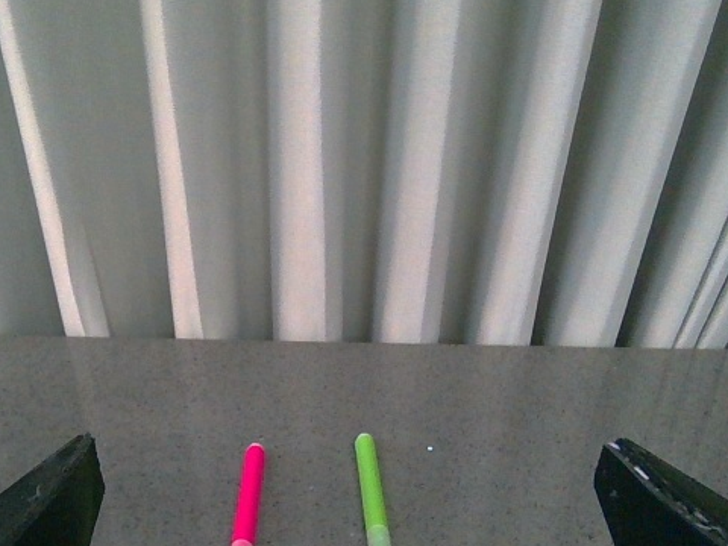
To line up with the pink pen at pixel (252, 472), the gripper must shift left.
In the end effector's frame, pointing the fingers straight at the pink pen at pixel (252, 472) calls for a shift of 0.04 meters to the left and 0.26 meters down.
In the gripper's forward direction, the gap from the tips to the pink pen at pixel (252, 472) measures 0.26 meters.
